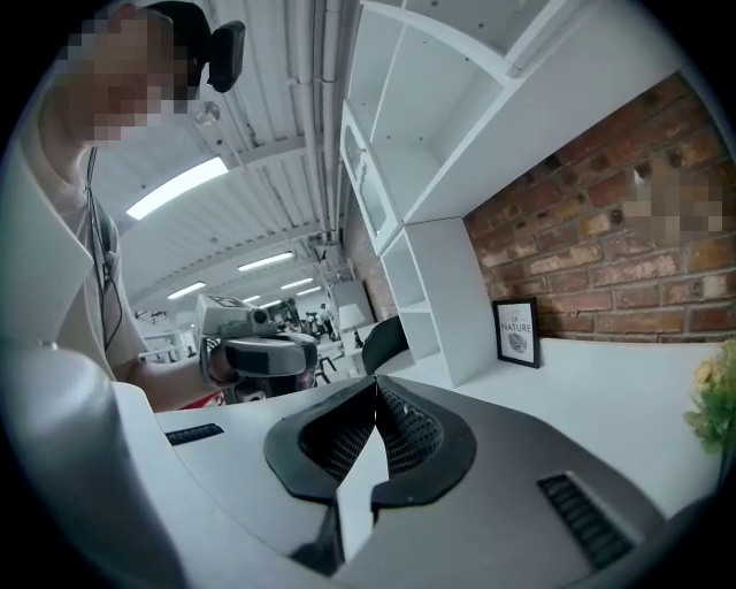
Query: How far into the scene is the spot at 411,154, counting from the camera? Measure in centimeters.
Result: 50.5 centimeters.
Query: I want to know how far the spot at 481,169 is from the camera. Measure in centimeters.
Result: About 26.6 centimeters from the camera.
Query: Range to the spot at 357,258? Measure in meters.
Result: The spot at 357,258 sits about 2.801 meters away.
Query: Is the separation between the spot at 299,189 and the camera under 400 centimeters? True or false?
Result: true
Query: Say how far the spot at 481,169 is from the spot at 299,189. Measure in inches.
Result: Approximately 102.1 inches.
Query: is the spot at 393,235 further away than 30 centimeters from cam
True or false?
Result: true
